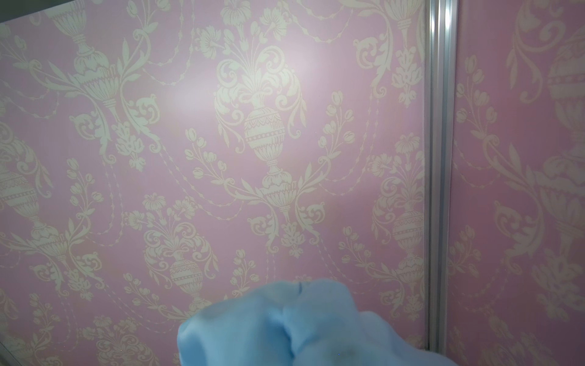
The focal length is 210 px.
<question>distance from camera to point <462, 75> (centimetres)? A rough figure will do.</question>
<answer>34</answer>
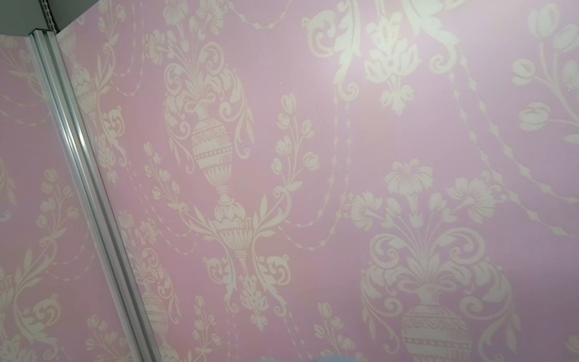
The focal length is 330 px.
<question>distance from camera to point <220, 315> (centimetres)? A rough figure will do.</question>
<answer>59</answer>
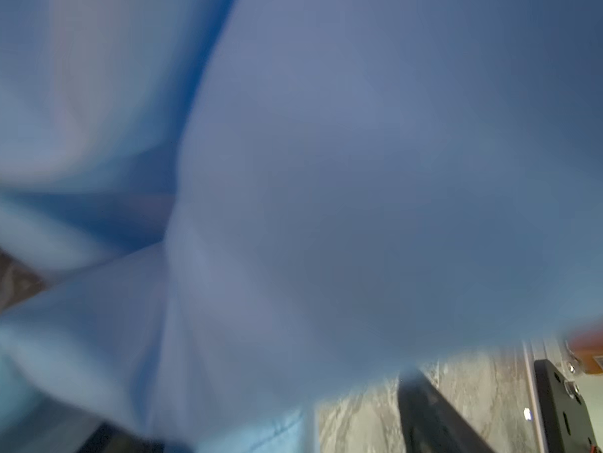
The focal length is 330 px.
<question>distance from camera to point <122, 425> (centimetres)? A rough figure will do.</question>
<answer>7</answer>
